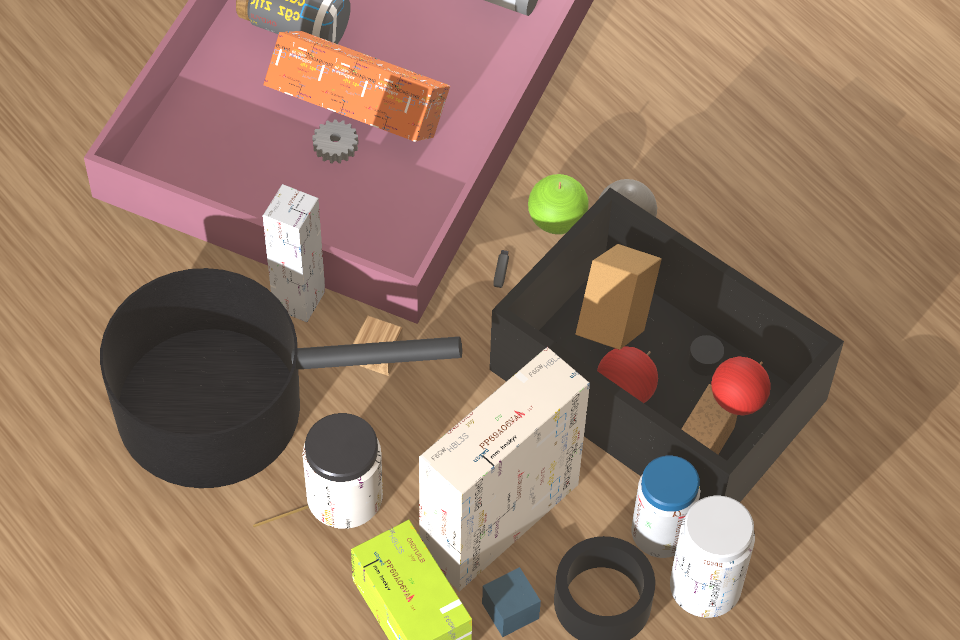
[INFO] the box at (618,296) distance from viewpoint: 239 cm
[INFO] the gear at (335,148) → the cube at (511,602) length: 60 cm
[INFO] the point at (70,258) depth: 253 cm
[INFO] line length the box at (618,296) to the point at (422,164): 33 cm
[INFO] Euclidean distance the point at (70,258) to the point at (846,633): 93 cm
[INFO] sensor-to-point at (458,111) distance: 264 cm
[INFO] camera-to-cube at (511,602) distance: 228 cm
